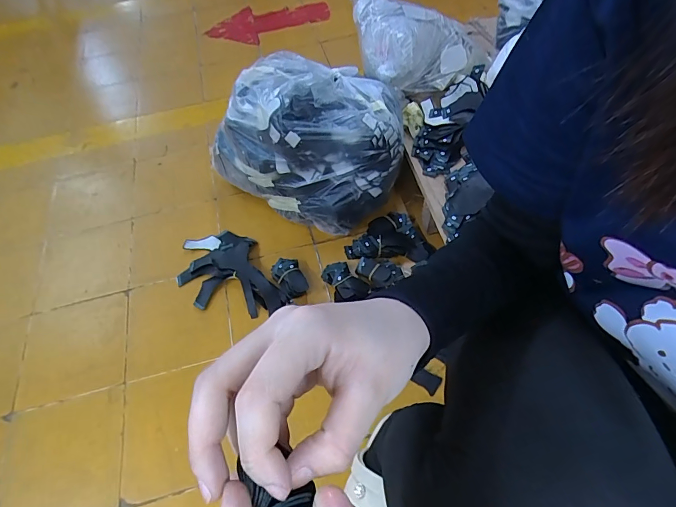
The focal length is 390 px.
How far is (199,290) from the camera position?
2.628 ft

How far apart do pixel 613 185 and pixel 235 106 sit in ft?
2.337

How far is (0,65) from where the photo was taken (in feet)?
3.875

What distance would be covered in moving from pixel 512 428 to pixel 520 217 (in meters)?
0.189

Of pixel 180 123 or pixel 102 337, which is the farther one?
pixel 180 123

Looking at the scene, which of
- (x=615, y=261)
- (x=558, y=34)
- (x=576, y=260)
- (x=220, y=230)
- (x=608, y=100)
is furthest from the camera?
(x=220, y=230)

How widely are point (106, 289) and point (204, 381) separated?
2.530 ft

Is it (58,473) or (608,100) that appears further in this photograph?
(58,473)

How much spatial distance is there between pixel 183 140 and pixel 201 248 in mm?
380

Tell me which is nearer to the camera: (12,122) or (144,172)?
(144,172)

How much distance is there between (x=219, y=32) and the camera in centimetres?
142.5

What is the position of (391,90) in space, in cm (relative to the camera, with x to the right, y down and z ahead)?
(11.2, -33.9, 81.9)

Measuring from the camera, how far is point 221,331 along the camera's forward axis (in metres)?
0.762

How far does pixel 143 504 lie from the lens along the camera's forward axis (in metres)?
0.598

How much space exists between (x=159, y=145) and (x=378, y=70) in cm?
60.9

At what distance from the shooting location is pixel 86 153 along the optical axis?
3.468 feet

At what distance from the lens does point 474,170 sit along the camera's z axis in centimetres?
74.8

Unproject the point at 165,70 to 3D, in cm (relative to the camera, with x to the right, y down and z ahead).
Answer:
(-48.3, -51.2, 110.1)

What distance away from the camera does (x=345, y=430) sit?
0.558 feet

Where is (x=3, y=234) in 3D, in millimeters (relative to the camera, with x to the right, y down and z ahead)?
(-787, -44, 924)

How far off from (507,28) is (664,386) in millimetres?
817

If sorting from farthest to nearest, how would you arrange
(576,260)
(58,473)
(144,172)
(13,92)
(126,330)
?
(13,92)
(144,172)
(126,330)
(58,473)
(576,260)

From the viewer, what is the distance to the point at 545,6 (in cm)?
23.3
